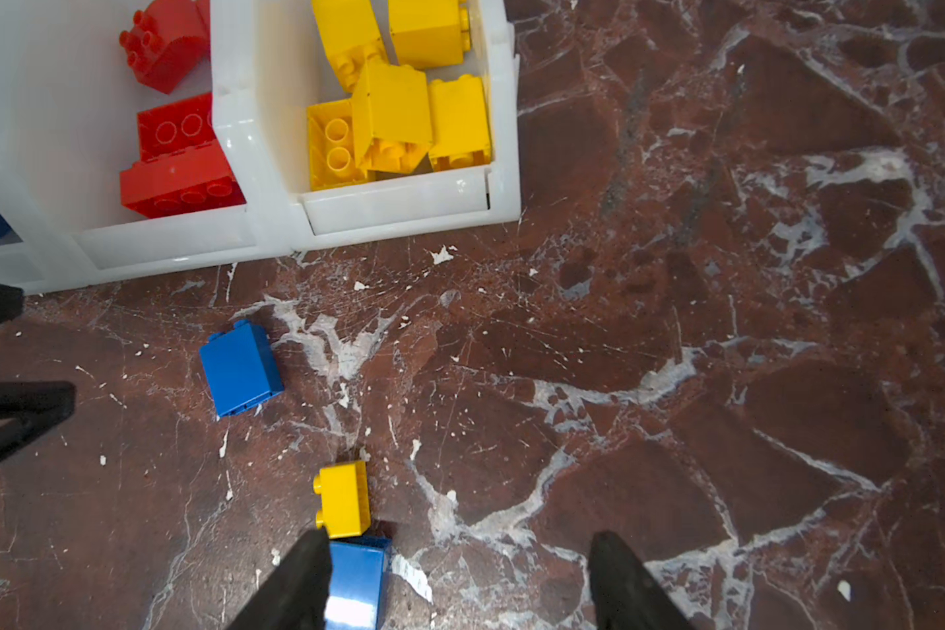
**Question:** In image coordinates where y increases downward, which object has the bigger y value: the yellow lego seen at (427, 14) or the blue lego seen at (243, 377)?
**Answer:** the blue lego

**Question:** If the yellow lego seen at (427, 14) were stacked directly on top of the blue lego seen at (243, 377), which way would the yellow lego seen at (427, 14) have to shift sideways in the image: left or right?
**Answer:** left

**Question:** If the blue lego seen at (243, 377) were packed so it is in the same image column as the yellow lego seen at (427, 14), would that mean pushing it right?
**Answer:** yes

